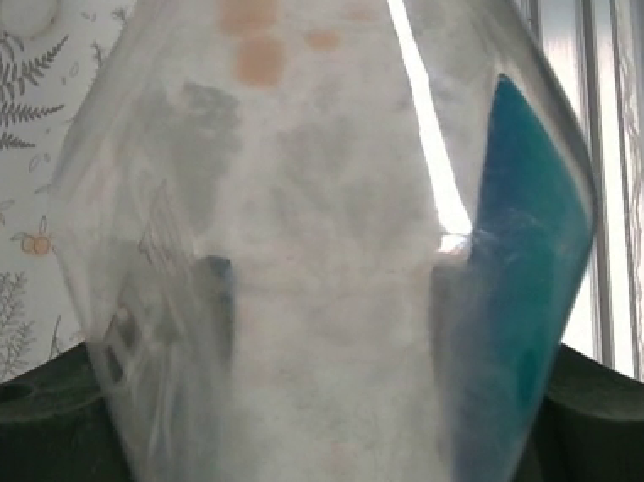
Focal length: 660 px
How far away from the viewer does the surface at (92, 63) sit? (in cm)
38.2
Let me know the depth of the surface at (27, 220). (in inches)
14.7
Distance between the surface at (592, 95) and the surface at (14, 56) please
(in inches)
13.2
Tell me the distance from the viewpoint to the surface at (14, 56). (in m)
0.387
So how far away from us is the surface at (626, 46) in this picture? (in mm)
359
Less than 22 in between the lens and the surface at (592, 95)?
yes
